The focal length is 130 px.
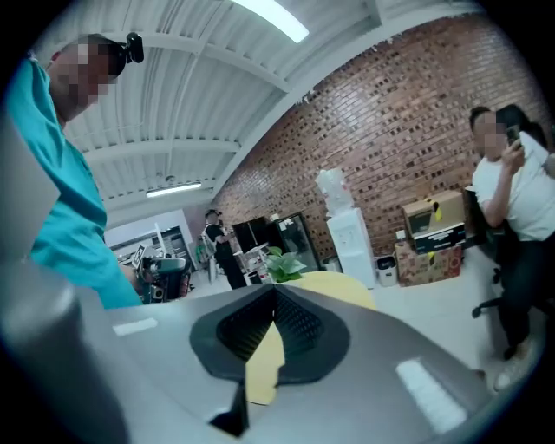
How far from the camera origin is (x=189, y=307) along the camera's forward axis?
0.058 metres

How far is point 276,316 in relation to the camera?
9.6cm

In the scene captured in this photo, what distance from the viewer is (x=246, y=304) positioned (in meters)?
0.071

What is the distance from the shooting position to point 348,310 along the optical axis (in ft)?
0.200

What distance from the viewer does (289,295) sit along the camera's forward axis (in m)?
0.086

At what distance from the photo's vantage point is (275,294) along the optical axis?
9.5cm

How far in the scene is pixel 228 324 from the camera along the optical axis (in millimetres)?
57

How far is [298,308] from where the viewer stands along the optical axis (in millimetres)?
72

